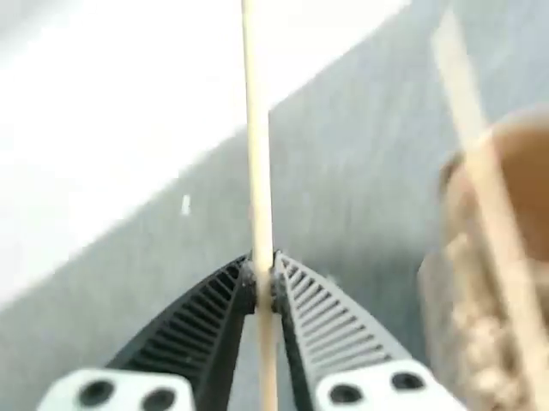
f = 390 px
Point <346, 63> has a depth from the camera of 48 centimeters.
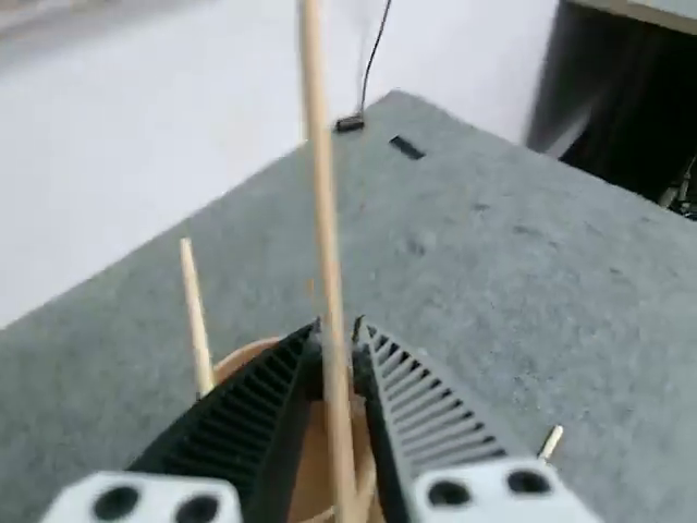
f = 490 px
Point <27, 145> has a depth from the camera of 36 centimeters.
